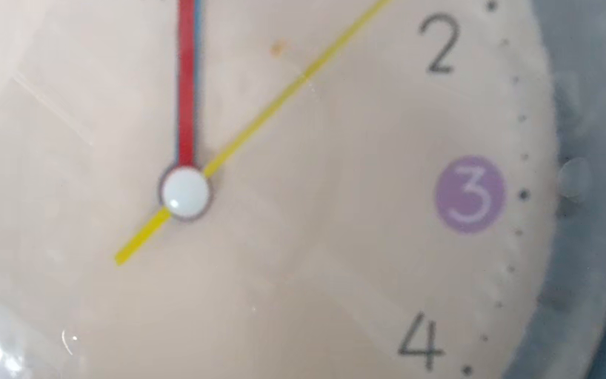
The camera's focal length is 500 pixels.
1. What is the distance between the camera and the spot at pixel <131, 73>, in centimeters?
It's 6.9 centimeters away.
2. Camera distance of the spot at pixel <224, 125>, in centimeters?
Maybe 7.3 centimeters.
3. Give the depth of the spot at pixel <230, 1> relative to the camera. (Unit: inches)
It's 2.9 inches away.
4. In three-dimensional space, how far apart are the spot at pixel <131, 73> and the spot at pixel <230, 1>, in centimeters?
Estimated: 1.7 centimeters.
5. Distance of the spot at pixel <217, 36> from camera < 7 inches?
yes
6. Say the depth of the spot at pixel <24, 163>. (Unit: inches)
It's about 2.5 inches away.
